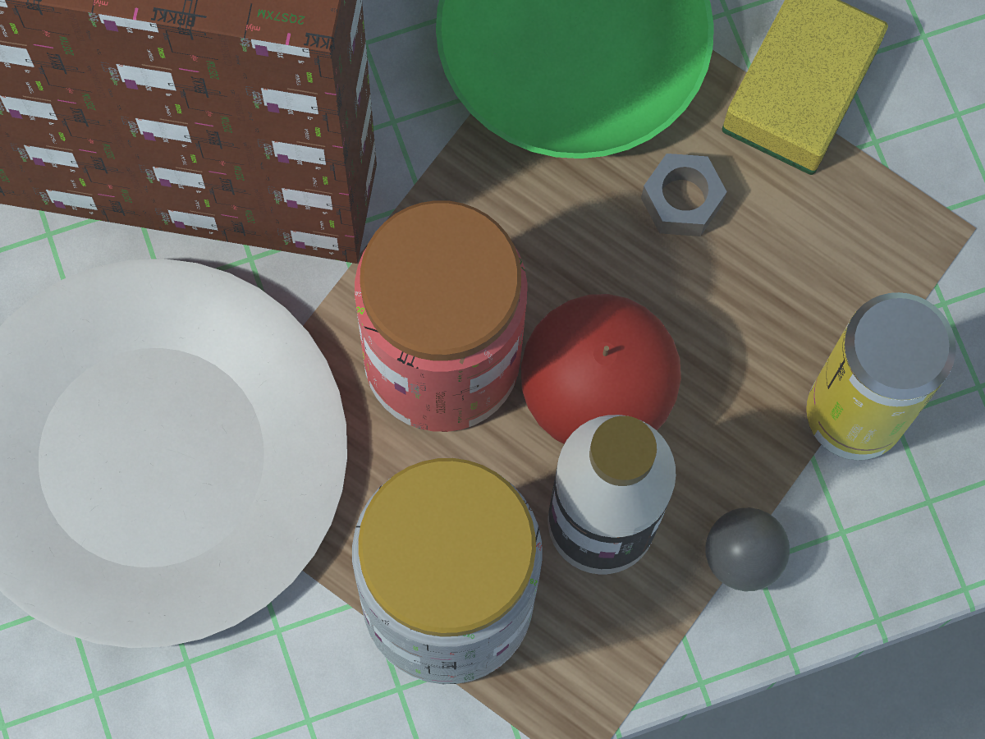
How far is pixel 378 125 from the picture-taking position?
50.49 inches

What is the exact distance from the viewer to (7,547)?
3.941 feet

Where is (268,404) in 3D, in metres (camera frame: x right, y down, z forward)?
(-0.117, 0.018, 1.232)

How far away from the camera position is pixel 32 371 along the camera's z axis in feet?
4.04

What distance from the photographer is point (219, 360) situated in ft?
4.07

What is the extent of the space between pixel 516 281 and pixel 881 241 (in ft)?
0.84

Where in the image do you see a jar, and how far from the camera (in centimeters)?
(447, 569), 106.3 centimeters

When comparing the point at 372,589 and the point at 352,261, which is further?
the point at 352,261

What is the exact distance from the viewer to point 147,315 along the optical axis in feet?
4.07

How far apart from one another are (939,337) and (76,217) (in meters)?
0.47

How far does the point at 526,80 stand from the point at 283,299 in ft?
0.59

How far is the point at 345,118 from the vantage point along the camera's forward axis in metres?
1.08

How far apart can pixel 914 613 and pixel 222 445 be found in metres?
0.37

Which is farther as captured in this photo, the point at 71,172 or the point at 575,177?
the point at 575,177

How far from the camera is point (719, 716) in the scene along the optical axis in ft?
6.82

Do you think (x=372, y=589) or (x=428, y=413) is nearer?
(x=372, y=589)

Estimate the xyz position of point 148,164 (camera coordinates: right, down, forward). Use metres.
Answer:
(-0.170, -0.101, 1.161)

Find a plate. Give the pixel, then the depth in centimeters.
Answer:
(161,452), 122.7 centimeters

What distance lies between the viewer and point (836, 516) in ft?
4.03
